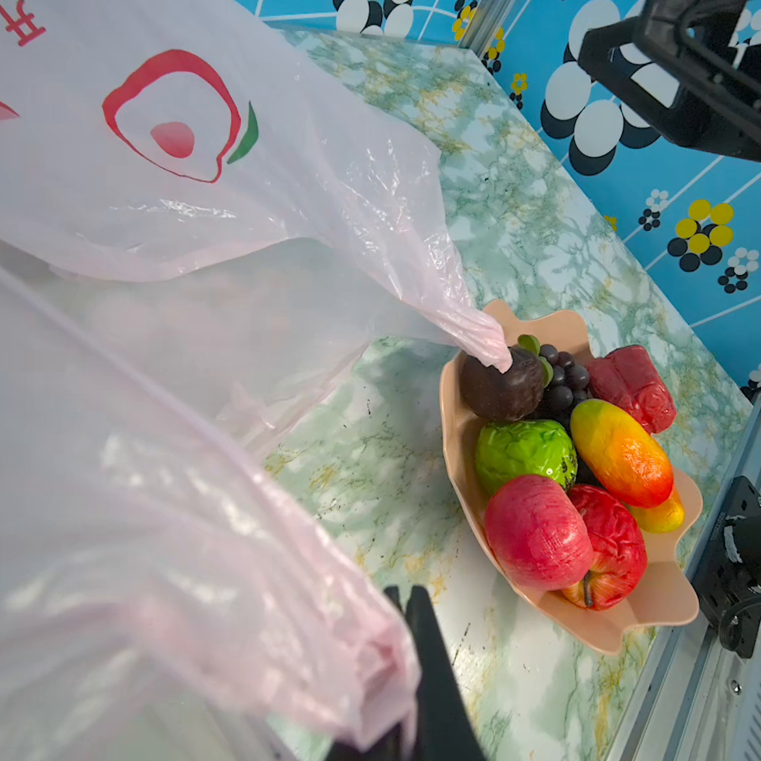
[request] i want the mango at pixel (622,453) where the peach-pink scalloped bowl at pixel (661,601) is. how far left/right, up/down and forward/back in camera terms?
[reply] Right 3.6cm; down 10.4cm; forward 1.6cm.
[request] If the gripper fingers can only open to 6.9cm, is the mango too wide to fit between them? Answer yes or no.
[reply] No.
